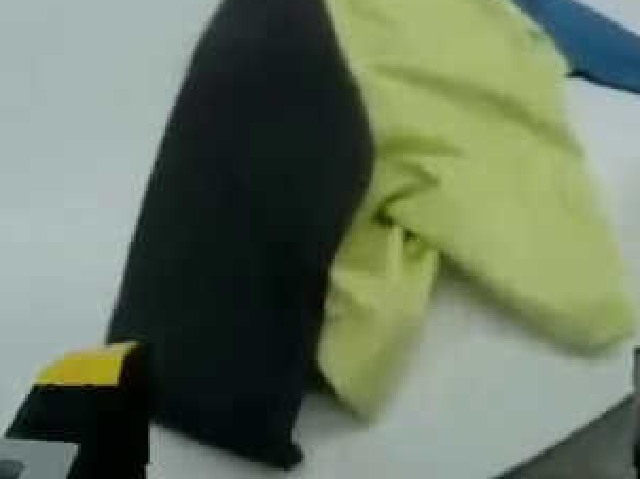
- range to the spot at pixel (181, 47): 262 millimetres.
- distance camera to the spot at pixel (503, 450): 214 millimetres.
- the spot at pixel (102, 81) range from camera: 242 millimetres.
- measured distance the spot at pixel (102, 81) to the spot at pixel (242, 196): 124 millimetres.
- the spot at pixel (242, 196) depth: 215 millimetres.
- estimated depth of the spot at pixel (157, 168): 227 millimetres.
